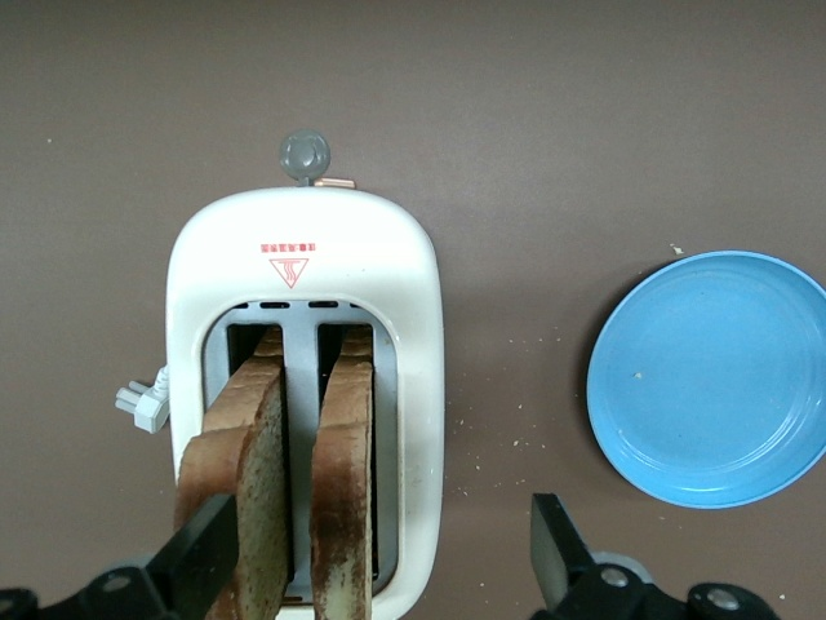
Imagine the robot picked up the blue plate at (706,373) and placed it at the slice. Would it have moved the object closer to the camera or farther from the camera?
Closer.
Are the fingertips left or right of the blue plate at (706,373) from this viewpoint?
Left.
Keeping the blue plate at (706,373) where it is, which way must the slice be moved to reach it, right or left?
Right.
which way does the blue plate at (706,373) move in the image to get to the slice, up or down?
Down.
